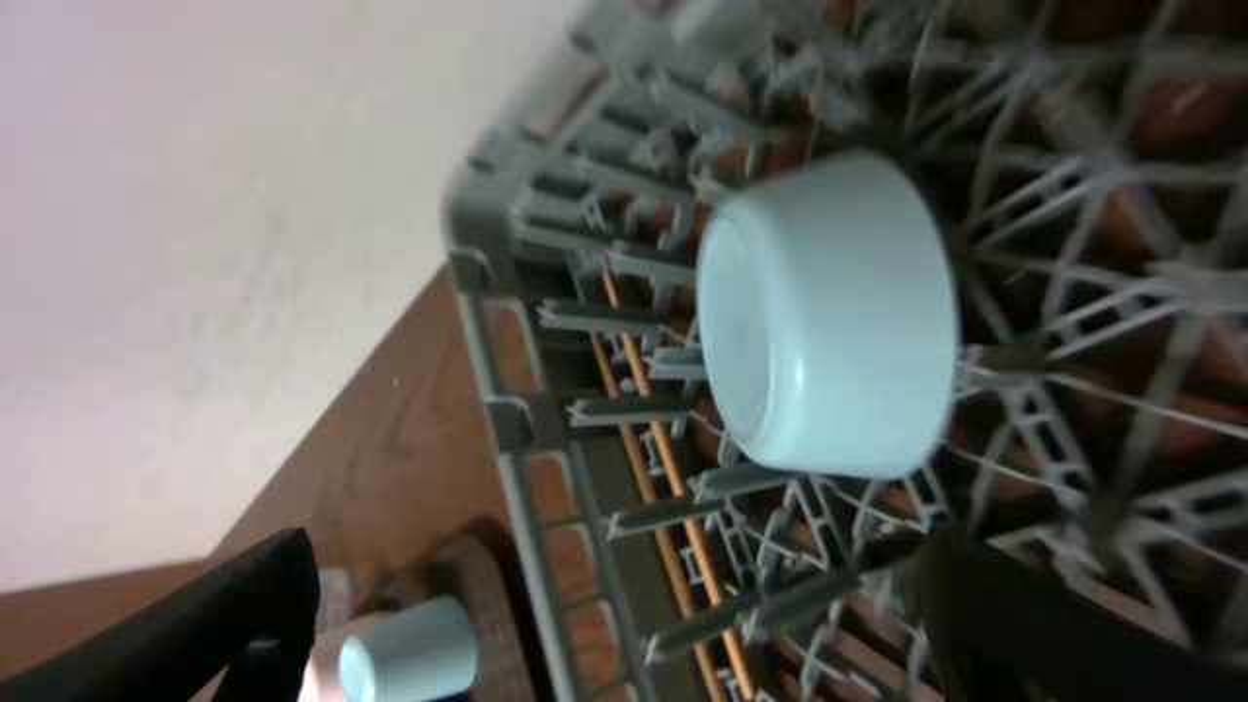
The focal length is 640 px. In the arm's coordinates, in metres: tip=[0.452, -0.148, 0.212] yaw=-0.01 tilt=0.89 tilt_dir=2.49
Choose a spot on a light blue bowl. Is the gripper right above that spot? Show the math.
Light blue bowl: pixel (829, 336)
Going straight down, the gripper lands at: (994, 465)
Error right in the image ~ -0.016 m
Error up in the image ~ 0.044 m
Image right, in the arm's axes = (cos(yaw), sin(yaw)) = (cos(-0.01), sin(-0.01)) = (1.000, -0.010)
Image up, in the arm's axes = (-sin(yaw), cos(yaw)) = (0.010, 1.000)
Move = error right * image right + error up * image up = -0.016 * (1.000, -0.010) + 0.044 * (0.010, 1.000) = (-0.016, 0.044) m
Goal = tip + move = (0.452, -0.148) + (-0.016, 0.044) = (0.436, -0.104) m
Length of the move = sqrt((-0.016)**2 + 0.044**2) = 0.047 m
Lined up (within 0.02 m)? 0.047 >= 0.02, so no
